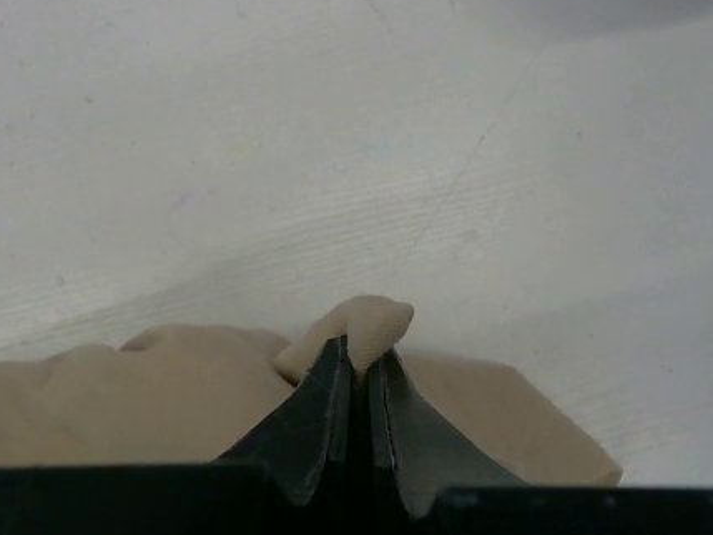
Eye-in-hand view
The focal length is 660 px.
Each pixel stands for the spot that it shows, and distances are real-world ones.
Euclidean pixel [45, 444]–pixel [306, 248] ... 0.155 metres
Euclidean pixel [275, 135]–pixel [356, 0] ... 0.082 metres
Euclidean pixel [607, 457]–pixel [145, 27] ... 0.320 metres
